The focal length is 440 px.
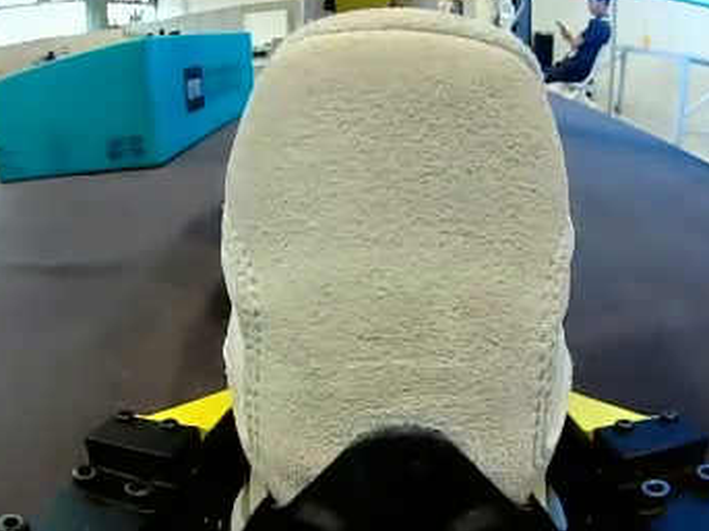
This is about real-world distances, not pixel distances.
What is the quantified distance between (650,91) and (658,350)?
4111 millimetres

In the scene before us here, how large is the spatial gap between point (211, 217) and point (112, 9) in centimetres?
694.5

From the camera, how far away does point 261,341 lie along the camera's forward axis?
0.222 feet

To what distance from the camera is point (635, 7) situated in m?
2.715

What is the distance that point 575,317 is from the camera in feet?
0.598

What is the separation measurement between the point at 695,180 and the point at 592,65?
3.163 meters

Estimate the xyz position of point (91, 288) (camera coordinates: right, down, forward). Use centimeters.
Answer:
(-15.5, 1.6, 22.4)

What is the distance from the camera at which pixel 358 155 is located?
0.059 m

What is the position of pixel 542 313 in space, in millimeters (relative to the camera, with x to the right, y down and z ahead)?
(29, 8, 64)

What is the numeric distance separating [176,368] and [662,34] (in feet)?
13.003

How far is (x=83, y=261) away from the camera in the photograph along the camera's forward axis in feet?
0.832

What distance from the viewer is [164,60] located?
408 mm

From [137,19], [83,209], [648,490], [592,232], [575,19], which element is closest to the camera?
[648,490]

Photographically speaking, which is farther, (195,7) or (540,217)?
(195,7)

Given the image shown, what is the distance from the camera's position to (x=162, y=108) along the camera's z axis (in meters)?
0.417

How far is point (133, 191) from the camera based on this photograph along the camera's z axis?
371mm

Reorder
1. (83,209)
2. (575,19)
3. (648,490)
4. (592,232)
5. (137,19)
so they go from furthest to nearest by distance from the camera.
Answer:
(137,19) → (575,19) → (83,209) → (592,232) → (648,490)

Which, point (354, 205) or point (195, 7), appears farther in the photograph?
point (195, 7)

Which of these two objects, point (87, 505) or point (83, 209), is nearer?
point (87, 505)

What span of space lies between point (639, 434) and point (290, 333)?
0.221 ft

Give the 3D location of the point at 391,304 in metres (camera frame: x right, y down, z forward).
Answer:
(0.005, 0.006, 0.063)

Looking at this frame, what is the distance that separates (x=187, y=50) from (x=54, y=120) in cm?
18.4

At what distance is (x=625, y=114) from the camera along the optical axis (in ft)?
11.823
